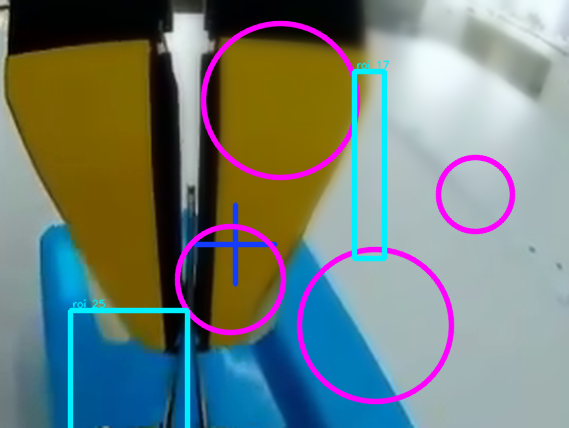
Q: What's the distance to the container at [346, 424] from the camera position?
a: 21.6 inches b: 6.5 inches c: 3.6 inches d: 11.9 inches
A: b
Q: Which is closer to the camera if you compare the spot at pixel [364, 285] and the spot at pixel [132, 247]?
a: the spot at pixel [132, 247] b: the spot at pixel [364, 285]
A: a
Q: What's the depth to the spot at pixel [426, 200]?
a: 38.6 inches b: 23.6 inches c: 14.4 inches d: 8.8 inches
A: c
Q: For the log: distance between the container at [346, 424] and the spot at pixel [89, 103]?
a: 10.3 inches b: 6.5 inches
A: b
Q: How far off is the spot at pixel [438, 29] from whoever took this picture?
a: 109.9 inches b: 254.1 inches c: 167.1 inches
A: a
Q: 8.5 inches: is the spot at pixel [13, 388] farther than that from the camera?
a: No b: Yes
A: a
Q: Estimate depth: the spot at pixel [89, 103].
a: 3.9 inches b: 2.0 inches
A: b
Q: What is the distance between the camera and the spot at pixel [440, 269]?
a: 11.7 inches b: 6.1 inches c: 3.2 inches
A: a
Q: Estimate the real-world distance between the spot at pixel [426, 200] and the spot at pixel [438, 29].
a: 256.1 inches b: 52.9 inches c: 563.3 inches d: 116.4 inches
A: d
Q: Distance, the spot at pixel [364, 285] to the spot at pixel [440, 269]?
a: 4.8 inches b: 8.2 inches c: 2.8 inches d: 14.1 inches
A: c
